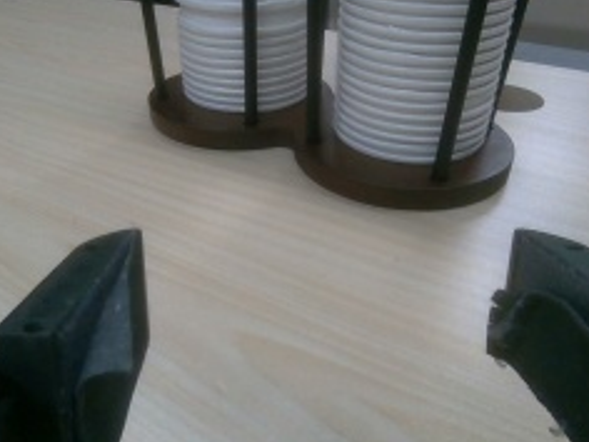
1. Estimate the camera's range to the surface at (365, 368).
It's about 16.5 cm away.
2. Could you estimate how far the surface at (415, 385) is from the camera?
Depth: 16.0 cm.
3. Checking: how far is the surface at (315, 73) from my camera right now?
That's 24.5 cm.
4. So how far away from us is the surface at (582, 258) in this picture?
Maybe 8.4 cm.
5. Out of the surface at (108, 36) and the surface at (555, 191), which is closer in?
The surface at (555, 191) sits closer.
